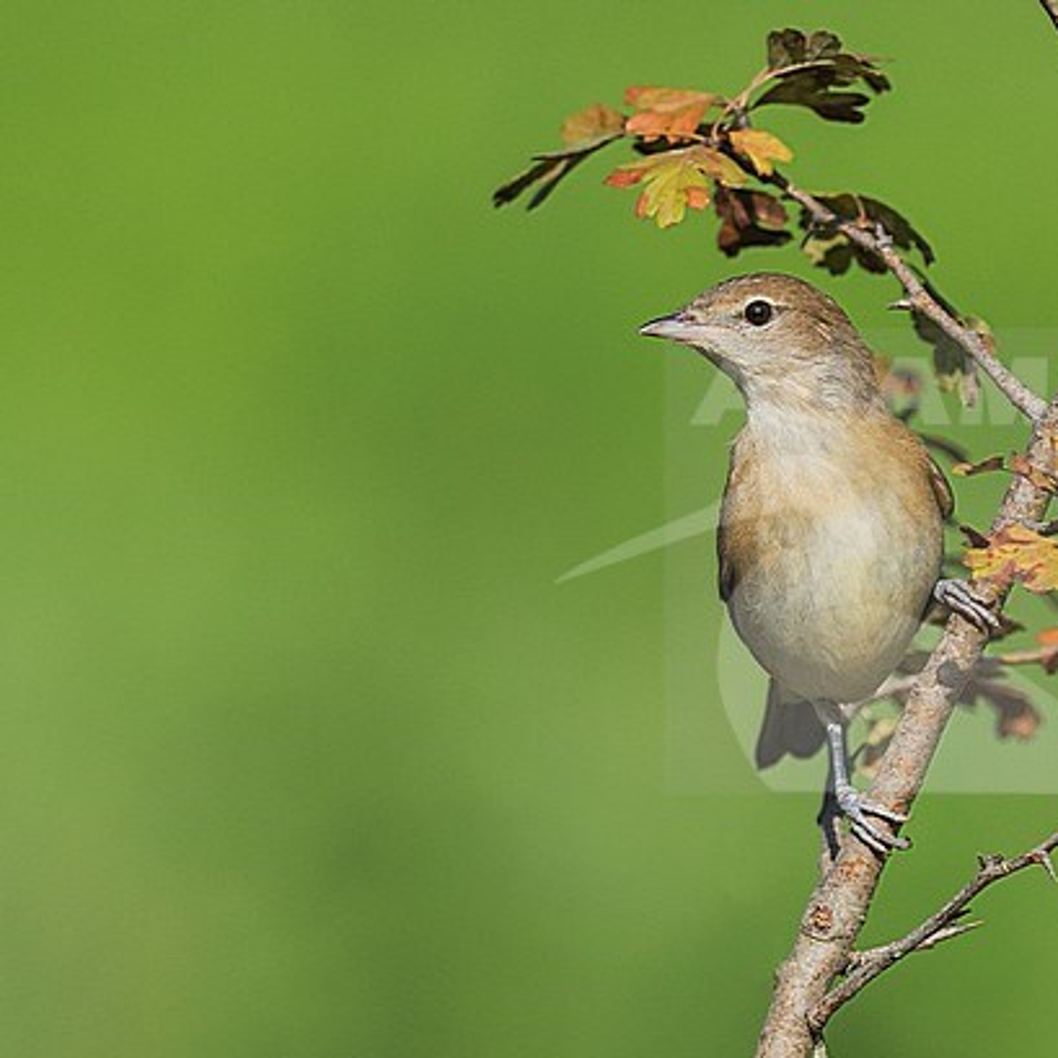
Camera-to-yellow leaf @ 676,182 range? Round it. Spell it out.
twenty-four inches

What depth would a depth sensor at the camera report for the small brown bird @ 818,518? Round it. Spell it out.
twenty-seven inches

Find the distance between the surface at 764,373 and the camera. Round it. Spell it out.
twenty-seven inches

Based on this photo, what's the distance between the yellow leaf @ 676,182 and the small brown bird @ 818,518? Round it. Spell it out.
four inches

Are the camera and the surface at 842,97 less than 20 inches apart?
no

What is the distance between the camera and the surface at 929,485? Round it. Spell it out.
twenty-seven inches

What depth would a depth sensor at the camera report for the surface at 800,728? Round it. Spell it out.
twenty-seven inches

